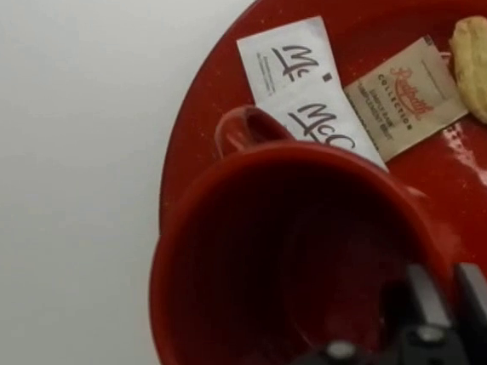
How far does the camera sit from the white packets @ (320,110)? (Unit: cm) It's about 29.3 cm away.
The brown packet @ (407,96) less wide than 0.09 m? Yes
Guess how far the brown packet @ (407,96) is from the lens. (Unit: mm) About 294 mm from the camera.
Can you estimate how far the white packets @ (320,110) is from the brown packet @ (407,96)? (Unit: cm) Roughly 4.1 cm in a straight line.
